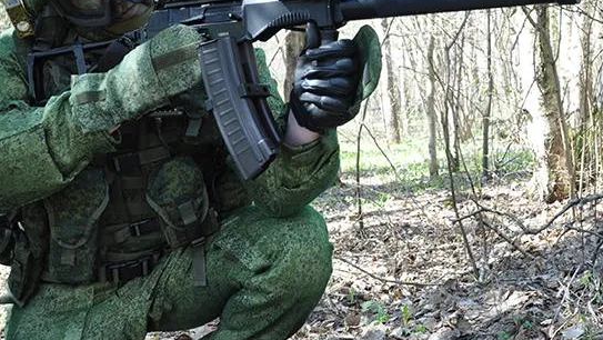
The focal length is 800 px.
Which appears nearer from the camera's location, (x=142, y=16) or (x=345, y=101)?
(x=345, y=101)

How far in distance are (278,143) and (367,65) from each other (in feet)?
1.20

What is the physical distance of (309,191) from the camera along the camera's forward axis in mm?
2682

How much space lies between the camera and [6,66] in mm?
2830

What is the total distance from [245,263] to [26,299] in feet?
2.61

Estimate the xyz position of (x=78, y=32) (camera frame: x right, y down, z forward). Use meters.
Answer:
(-0.77, -0.48, 2.90)

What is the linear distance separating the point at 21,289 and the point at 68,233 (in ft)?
0.90

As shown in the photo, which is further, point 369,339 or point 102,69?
point 369,339

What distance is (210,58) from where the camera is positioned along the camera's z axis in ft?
7.73

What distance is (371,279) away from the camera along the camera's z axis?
4.64 meters

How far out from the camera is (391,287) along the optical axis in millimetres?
4380

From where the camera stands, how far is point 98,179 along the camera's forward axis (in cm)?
280

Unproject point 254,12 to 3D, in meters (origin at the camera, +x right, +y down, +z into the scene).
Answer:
(-0.13, -0.46, 2.39)

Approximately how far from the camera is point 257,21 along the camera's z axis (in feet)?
7.84

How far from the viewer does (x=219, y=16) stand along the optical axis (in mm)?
2468

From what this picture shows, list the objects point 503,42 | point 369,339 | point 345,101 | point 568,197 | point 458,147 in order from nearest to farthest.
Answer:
1. point 345,101
2. point 369,339
3. point 458,147
4. point 568,197
5. point 503,42

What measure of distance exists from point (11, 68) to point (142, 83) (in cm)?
73

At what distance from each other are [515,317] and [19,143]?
2.06m

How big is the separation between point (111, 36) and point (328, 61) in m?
0.98

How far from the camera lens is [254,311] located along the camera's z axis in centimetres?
271

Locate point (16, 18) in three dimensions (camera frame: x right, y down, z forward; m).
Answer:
(-0.95, -0.51, 2.84)

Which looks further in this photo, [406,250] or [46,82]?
[406,250]

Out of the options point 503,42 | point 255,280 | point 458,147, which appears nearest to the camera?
point 255,280
